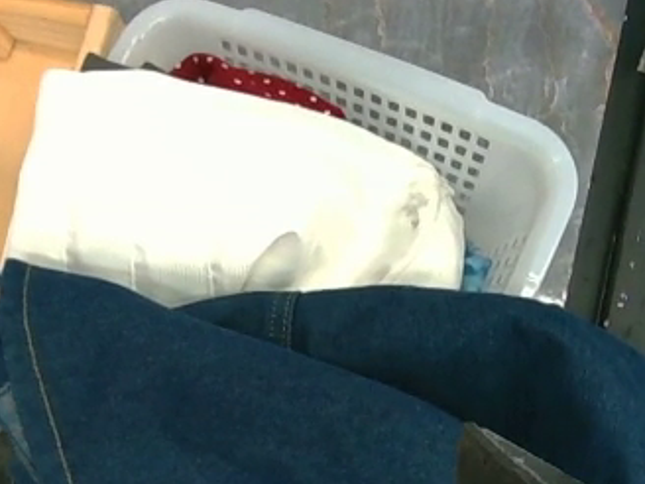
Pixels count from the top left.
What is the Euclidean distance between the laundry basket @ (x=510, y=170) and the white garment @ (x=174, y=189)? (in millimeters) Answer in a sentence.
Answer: The 3D distance between the laundry basket @ (x=510, y=170) and the white garment @ (x=174, y=189) comes to 180 mm.
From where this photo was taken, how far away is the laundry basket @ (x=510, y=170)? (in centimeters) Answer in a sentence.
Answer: In camera coordinates, the laundry basket @ (x=510, y=170) has a depth of 40.4 cm.
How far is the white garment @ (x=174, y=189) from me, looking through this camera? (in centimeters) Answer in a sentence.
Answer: In this image, the depth of the white garment @ (x=174, y=189) is roughly 36.3 cm.
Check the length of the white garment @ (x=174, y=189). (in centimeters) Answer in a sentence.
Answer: The overall length of the white garment @ (x=174, y=189) works out to 23.2 cm.
